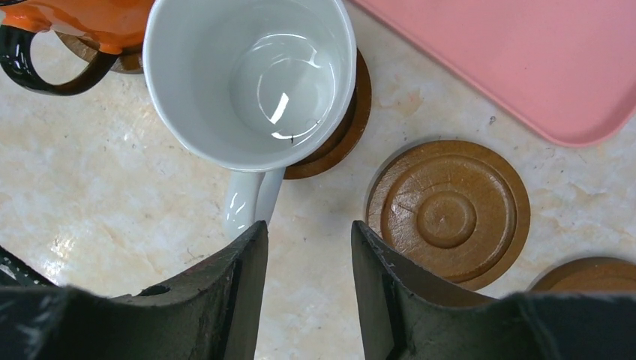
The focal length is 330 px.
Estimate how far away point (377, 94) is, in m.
0.221
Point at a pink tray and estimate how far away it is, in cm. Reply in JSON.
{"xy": [541, 52], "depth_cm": 20.8}
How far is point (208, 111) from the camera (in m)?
0.167
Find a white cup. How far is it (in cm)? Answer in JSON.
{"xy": [250, 59], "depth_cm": 20.0}
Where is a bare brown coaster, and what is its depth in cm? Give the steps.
Location: (449, 204)
Edges: (387, 166), (522, 247)
Apparent size = √((522 − 387)² + (247 − 166)²) = 157 px
Real size ≈ 10.8 cm
Depth = focal length × real size ÷ apparent size = 330 × 10.8 ÷ 157 = 22.7 cm
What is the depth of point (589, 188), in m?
0.222
